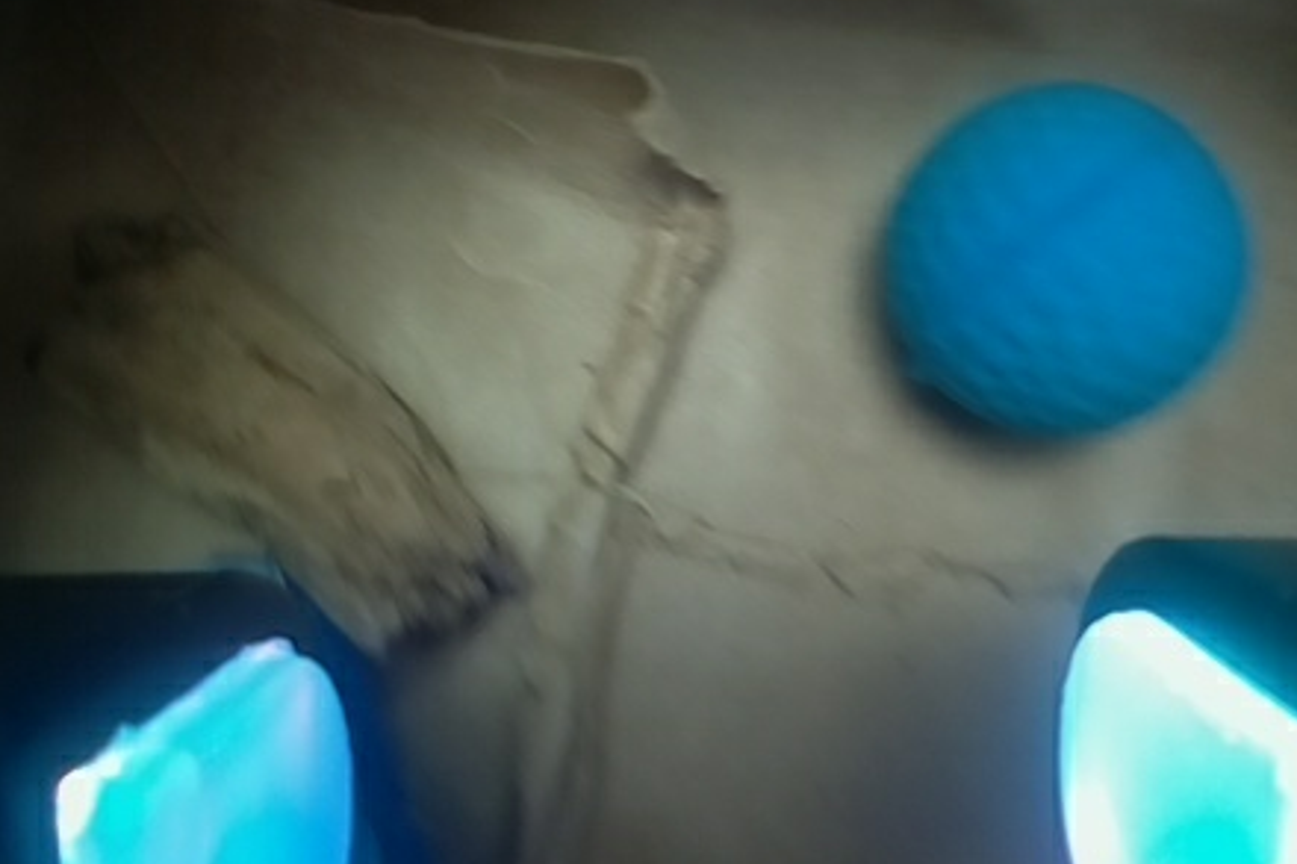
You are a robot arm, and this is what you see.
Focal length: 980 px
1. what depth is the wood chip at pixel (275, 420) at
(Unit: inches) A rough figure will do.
4 inches.
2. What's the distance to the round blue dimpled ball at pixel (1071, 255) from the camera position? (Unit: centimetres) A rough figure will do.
10 centimetres.
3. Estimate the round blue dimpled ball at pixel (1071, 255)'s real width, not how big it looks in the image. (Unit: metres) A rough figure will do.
0.04 metres.
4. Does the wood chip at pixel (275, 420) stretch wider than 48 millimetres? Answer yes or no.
No.
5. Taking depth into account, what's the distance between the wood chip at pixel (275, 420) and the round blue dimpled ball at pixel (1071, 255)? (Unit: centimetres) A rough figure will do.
8 centimetres.
